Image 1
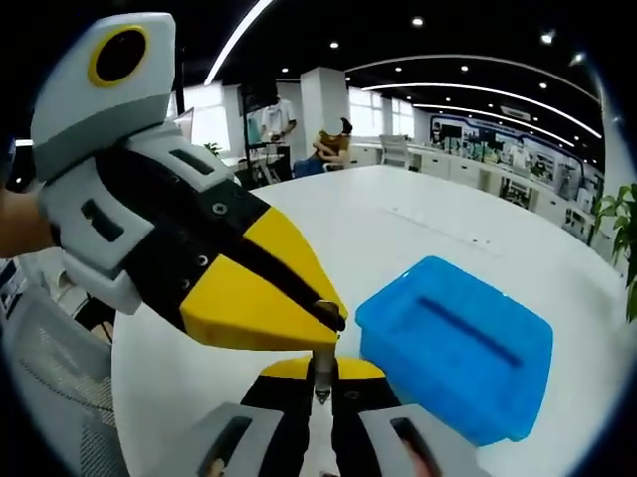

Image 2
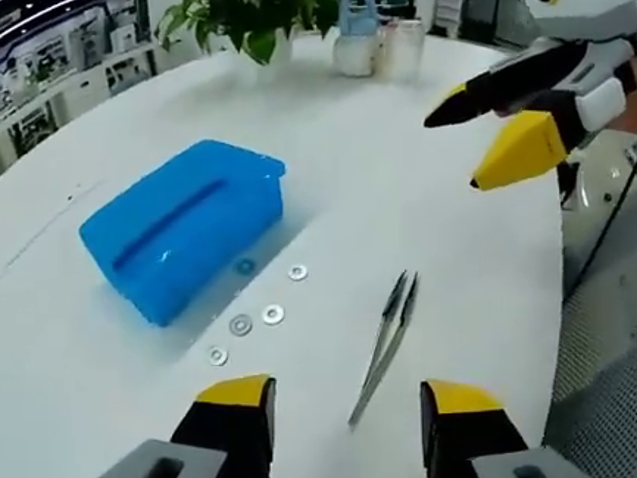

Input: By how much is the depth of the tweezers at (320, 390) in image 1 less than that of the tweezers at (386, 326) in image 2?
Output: 0.120 metres.
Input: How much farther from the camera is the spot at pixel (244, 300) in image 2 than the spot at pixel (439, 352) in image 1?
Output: 0.071 metres.
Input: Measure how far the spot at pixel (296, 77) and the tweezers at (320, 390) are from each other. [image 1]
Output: About 5.243 metres.
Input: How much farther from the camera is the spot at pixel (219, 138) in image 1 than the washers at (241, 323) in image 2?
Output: 3.082 metres.
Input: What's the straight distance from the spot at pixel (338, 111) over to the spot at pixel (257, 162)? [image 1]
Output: About 2.744 metres.
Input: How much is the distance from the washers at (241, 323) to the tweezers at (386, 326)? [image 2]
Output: About 0.106 metres.
